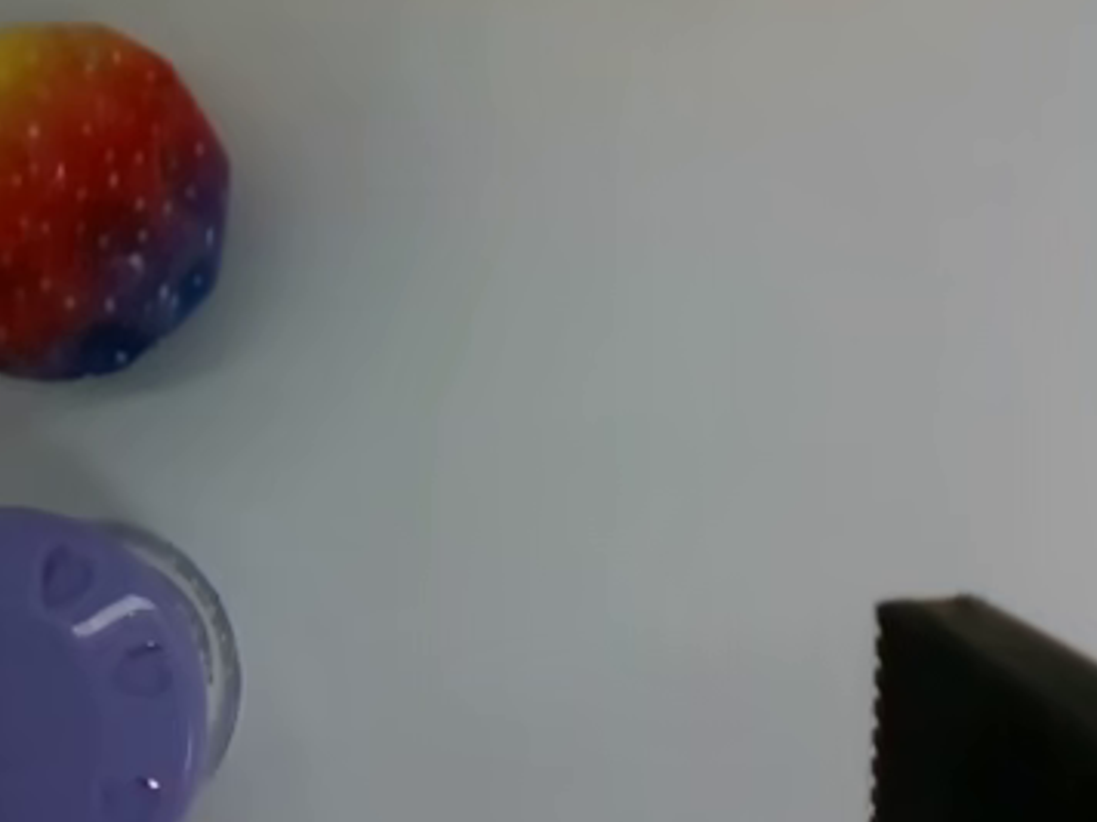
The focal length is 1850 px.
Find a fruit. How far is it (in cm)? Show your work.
Position in the image: (53, 201)
Edges: (52, 26), (52, 377)
Size in the image = 377 - 26 = 351 px
Real size: about 6.6 cm
Distance = focal length * real size / size in the image = 1850 * 6.6 / 351 = 34.8 cm
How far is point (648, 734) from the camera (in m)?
0.37
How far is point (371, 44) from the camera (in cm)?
39.0
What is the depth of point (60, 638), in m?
0.34
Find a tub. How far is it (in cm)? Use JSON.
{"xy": [4, 718], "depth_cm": 34.3}
